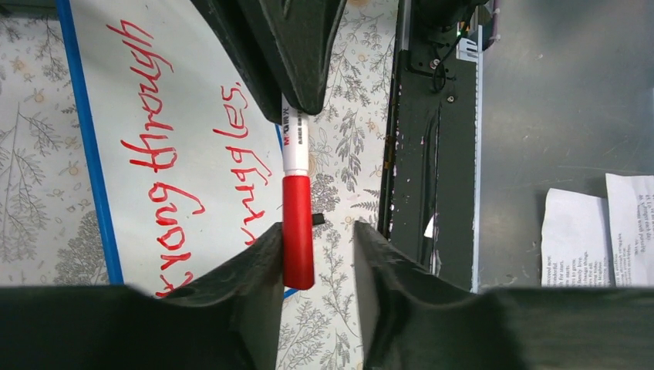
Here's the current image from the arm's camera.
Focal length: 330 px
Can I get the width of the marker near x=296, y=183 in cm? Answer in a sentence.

A grasp on the marker near x=296, y=183 requires a jaw opening of about 1.0 centimetres.

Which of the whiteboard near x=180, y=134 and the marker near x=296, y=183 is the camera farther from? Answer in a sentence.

Comparing how far the whiteboard near x=180, y=134 and the marker near x=296, y=183 are from the camera, the farther is the whiteboard.

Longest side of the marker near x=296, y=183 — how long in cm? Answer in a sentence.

At its longest, the marker near x=296, y=183 measures roughly 6.7 centimetres.

